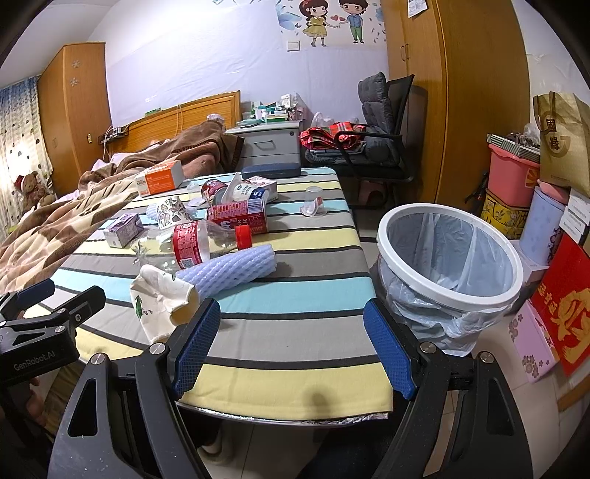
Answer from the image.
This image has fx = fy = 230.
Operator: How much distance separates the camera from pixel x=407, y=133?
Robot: 98.3 cm
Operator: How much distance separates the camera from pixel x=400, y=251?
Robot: 35.1 cm
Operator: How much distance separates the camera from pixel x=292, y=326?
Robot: 19.3 cm
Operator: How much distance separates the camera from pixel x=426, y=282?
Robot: 20.1 cm
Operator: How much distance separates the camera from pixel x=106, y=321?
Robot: 19.6 cm
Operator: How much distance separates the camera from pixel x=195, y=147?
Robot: 96.3 cm
